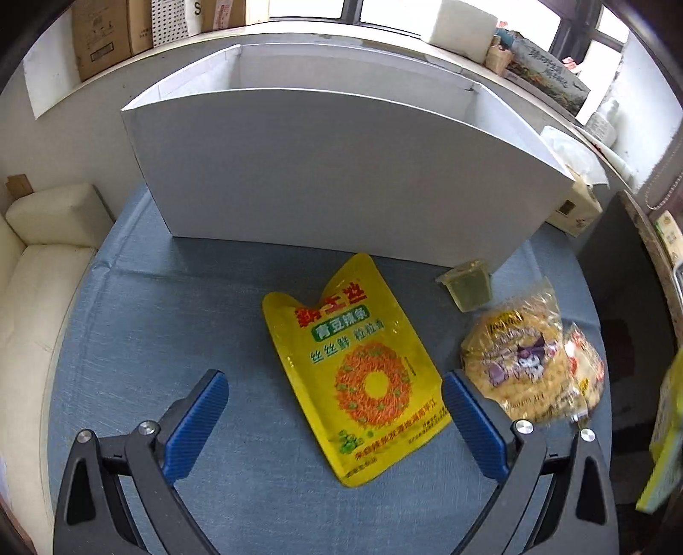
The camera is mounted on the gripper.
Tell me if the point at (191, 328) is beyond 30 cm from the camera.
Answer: No
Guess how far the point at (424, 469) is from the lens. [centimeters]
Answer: About 13.1 cm
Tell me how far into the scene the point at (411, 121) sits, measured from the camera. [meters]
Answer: About 0.100 m
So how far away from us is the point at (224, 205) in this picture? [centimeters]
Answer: About 15.7 cm
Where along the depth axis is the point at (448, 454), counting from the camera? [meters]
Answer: About 0.137 m
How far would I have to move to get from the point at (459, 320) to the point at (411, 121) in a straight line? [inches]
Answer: About 5.6 in
